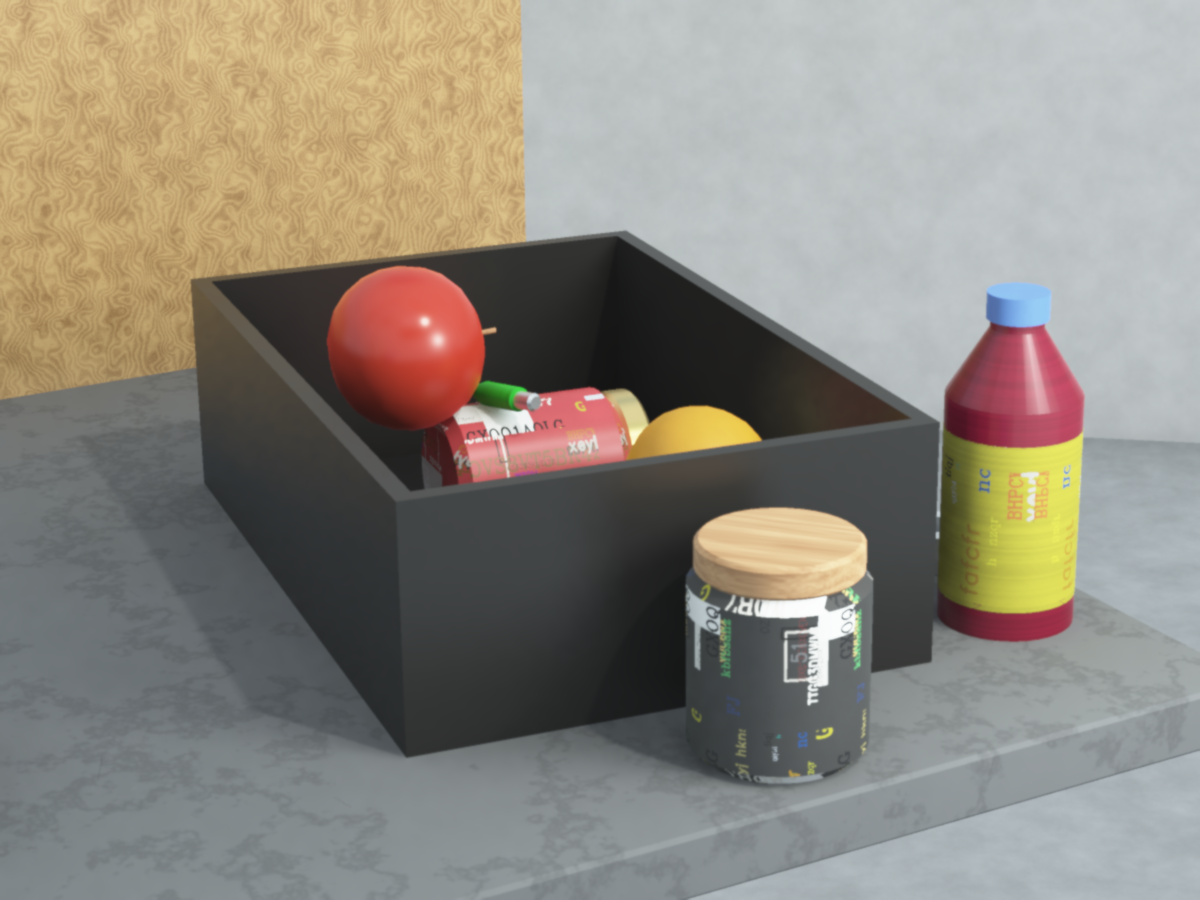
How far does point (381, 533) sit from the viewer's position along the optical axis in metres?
1.111

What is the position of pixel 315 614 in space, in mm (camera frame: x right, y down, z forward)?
(-138, 80, 1246)

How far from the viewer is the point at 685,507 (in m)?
1.136

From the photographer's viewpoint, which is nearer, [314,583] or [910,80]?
[314,583]

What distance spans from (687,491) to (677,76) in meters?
2.633

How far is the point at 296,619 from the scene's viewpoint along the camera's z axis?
4.164 ft

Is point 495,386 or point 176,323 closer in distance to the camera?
point 495,386

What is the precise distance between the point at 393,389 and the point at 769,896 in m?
1.343

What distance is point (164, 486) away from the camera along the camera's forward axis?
145.2 centimetres

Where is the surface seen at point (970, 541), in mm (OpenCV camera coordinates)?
(177, 44, 1225)

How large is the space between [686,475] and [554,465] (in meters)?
0.197

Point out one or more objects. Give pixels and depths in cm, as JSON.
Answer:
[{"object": "bottle", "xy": [1010, 478], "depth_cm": 120.6}, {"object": "plug", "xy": [506, 397], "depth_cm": 130.8}]

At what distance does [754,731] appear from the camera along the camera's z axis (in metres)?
1.083

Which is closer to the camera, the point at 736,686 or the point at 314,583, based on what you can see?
the point at 736,686

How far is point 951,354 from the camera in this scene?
12.359 feet

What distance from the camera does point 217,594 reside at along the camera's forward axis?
1.301 meters

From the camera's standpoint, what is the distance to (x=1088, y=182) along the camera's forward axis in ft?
11.961

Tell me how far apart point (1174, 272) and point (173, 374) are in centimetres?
230.5
